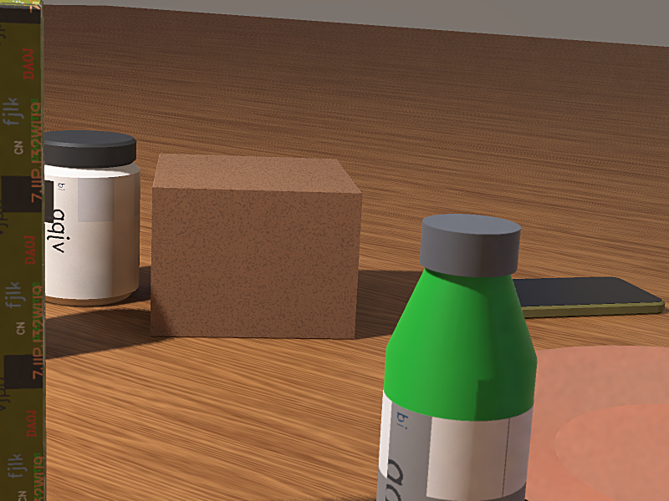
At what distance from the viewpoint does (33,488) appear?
1.184 feet

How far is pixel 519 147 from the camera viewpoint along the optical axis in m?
1.561

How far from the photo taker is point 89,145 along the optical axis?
70.6 centimetres

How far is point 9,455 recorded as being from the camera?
0.357 metres

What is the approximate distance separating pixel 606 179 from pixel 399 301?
2.031ft

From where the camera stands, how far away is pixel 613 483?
49.7 cm

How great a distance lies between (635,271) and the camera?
0.895m

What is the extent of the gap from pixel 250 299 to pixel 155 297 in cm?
5.4

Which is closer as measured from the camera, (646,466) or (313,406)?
(646,466)

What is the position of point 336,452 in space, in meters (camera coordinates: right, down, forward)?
(0.001, 0.090, 0.525)

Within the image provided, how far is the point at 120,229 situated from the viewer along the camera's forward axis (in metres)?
0.726

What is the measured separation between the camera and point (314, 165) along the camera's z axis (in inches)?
29.69

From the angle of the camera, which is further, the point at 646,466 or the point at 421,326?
the point at 646,466

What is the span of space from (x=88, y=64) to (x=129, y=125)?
1005mm

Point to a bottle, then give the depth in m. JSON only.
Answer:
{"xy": [459, 371], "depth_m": 0.344}

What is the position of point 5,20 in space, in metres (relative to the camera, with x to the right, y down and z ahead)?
(-0.092, -0.064, 0.328)

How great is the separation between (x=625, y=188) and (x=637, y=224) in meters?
0.204
